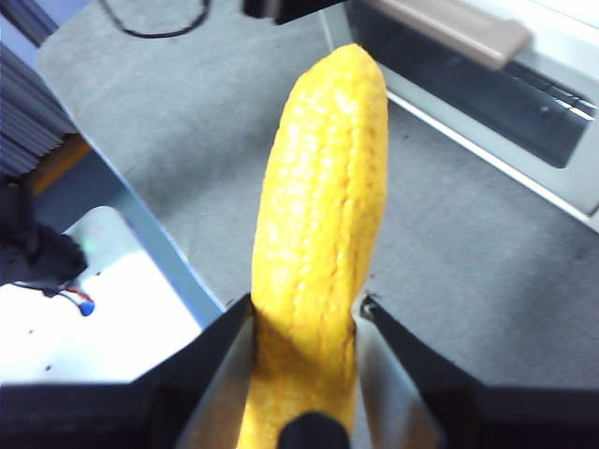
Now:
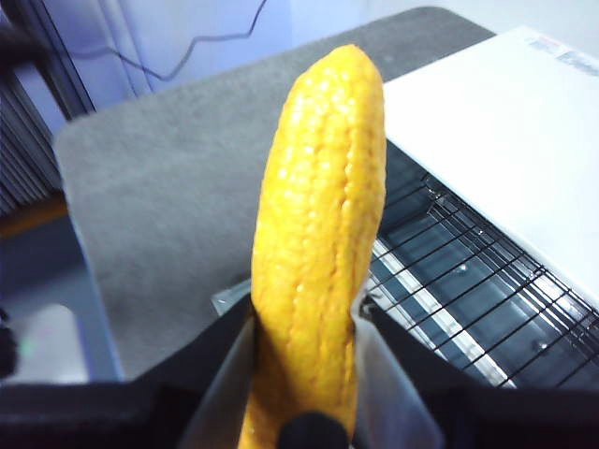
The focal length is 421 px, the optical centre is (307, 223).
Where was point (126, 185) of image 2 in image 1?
[117, 86]
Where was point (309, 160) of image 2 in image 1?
moved
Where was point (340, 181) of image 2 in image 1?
moved
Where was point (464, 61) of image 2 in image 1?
out of view
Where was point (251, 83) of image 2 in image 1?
out of view
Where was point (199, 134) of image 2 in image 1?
[167, 13]
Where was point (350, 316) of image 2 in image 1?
moved
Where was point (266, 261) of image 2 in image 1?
moved
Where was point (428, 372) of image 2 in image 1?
on the gripper
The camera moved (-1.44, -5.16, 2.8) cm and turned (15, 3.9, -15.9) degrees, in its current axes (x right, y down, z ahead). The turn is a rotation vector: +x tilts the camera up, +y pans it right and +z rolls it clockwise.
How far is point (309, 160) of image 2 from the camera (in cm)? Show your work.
In image 1: it moved, so can't triangulate
Estimated depth ≈ 10.9 cm
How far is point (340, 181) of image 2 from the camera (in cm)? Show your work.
In image 1: it moved, so can't triangulate
Estimated depth ≈ 10.9 cm
